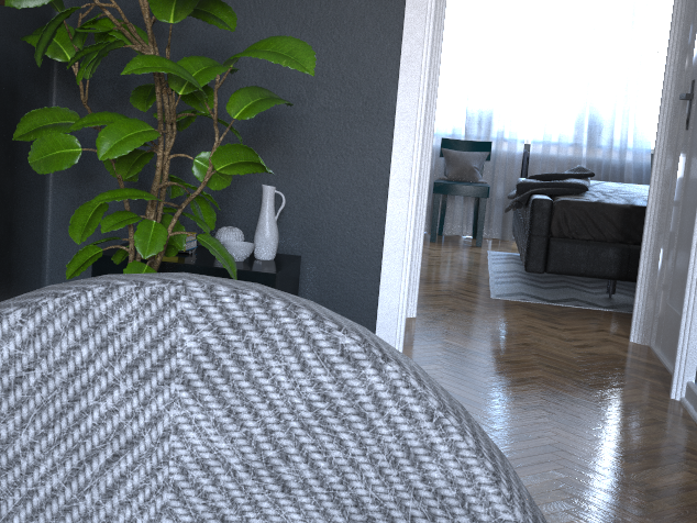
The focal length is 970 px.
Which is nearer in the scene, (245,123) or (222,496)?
(222,496)

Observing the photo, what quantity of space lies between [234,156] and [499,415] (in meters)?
1.29

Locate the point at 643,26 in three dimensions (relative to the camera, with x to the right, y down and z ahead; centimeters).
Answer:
(227, -182, 775)

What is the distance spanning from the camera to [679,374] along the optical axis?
11.8ft

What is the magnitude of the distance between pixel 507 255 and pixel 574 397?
12.2ft

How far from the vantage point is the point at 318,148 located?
3.67 metres

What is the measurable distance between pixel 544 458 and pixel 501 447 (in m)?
0.13

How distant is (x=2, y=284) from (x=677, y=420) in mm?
2417

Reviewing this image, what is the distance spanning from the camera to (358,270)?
3.71m

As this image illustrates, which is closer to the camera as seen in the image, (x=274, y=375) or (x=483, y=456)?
(x=483, y=456)

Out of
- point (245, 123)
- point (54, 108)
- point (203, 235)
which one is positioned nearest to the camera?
point (203, 235)

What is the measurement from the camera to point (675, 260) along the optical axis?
4.24 m

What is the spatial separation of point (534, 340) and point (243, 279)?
168 centimetres

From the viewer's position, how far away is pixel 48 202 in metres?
3.83

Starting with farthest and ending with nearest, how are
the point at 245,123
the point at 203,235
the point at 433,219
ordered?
the point at 433,219
the point at 245,123
the point at 203,235

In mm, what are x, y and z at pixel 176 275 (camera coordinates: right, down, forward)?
(-112, 9, 626)

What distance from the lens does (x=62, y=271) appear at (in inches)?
152

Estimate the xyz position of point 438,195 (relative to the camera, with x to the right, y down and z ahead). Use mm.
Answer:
(682, -511, 7565)

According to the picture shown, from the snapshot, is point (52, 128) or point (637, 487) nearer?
point (637, 487)

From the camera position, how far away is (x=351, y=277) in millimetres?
3718

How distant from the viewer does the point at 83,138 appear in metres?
3.78

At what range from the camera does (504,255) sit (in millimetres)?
7175

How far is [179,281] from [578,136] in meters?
7.63
